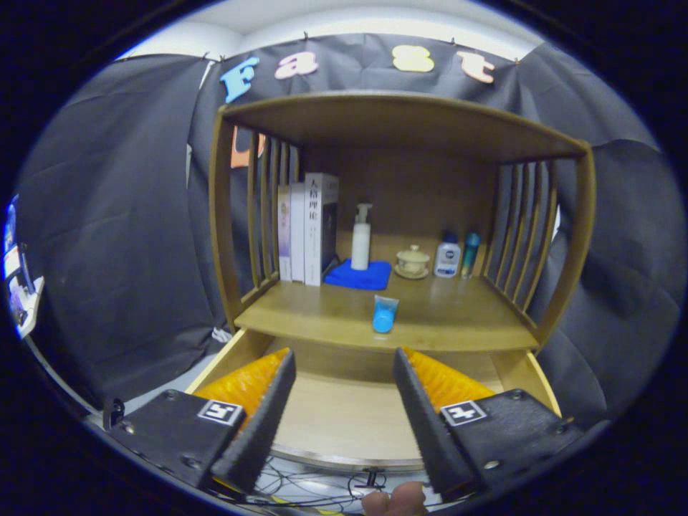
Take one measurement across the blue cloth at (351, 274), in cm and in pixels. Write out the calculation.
True size ≈ 14.0 cm
Opposite edges: (328, 273), (389, 276)
Size in pixels = sqrt((389 - 328)^2 + (276 - 273)^2) = 61 px
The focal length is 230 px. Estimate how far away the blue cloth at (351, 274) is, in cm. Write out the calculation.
Depth = focal length * true size / size in pixels = 230 * 14.0 / 61 = 52.8 cm
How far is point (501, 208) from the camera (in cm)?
48.3
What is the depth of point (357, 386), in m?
0.34
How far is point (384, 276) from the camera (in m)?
0.52
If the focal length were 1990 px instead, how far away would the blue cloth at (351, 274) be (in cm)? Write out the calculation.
Depth = focal length * true size / size in pixels = 1990 * 14.0 / 61 = 456.7 cm
